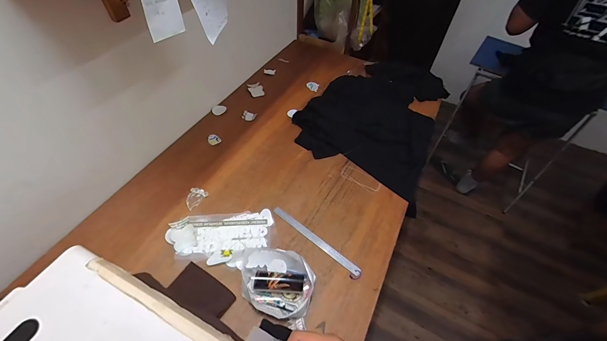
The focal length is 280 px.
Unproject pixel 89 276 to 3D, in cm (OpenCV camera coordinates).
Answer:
(-46.3, 23.0, 60.8)

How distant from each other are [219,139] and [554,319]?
2.06 meters

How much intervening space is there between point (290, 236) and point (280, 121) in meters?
0.55

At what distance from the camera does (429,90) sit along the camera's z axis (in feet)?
4.64

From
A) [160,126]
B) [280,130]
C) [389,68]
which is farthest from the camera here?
[389,68]

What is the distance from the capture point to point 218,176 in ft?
3.37

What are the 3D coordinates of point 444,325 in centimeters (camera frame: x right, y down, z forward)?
(76.7, 84.0, 152.4)

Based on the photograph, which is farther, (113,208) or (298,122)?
(298,122)

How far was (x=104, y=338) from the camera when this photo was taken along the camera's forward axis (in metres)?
0.55

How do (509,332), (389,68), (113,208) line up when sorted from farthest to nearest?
1. (509,332)
2. (389,68)
3. (113,208)

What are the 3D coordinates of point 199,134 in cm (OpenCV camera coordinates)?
(-42.7, -14.9, 115.4)

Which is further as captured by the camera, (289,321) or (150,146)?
(150,146)

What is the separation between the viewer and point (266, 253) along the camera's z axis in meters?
0.80

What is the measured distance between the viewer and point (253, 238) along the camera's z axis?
884mm

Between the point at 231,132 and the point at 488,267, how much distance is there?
1769mm

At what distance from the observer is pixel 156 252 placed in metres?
0.83

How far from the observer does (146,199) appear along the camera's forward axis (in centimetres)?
92.1

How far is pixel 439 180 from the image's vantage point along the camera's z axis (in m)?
2.13

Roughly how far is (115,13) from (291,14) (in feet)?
3.54

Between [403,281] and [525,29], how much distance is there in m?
1.37

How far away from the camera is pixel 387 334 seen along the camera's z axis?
1.44 m

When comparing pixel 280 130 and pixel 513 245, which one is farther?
pixel 513 245

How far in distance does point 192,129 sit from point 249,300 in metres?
0.75
